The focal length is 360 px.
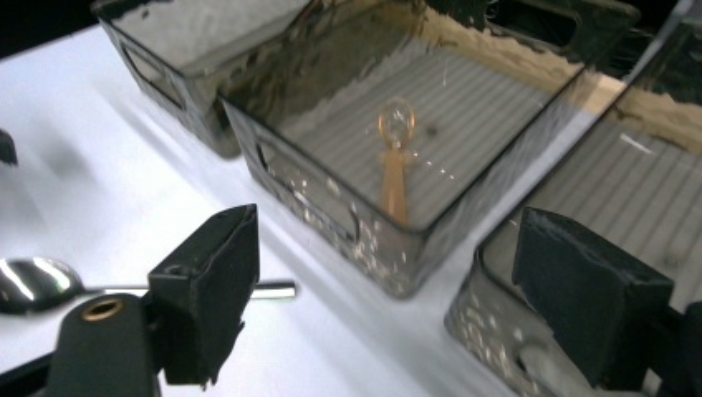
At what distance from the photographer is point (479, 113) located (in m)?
0.303

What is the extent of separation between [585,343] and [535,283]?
0.018 metres

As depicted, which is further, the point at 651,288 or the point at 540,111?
the point at 540,111

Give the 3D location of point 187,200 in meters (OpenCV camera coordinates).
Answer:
(-0.118, 0.002, 0.260)

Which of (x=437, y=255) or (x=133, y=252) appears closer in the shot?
(x=437, y=255)

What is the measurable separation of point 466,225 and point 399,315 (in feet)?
0.207

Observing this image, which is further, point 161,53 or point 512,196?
point 161,53

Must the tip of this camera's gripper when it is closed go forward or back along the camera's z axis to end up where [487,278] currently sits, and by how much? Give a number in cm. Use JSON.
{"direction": "forward", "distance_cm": 2.1}

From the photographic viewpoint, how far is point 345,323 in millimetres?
201

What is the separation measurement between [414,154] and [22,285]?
26.5cm

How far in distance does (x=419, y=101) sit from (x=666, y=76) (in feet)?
0.594

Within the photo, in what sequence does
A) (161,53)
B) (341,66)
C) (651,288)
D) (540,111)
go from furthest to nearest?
(161,53) > (341,66) > (540,111) > (651,288)

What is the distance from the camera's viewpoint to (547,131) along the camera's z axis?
0.764ft

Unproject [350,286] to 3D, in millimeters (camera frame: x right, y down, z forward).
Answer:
(0, 53, 213)

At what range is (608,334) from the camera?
0.215 feet

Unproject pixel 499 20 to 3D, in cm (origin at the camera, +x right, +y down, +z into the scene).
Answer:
(13.5, -16.3, 32.7)

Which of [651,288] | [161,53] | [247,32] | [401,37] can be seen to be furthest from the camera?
[247,32]

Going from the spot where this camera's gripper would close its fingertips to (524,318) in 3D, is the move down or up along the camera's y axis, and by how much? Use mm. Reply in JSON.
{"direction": "down", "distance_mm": 38}

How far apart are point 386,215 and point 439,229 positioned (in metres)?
0.026

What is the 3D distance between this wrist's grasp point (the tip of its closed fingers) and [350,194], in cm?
5.2

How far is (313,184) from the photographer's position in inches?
7.41

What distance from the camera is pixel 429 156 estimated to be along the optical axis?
0.276 m

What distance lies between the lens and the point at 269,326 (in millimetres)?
201

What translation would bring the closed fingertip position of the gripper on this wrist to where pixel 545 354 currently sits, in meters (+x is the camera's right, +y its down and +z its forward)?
(0.065, 0.053, 0.024)

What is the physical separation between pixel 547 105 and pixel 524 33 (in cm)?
16.6

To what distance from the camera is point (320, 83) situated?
0.277 meters

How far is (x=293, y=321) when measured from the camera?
202 mm
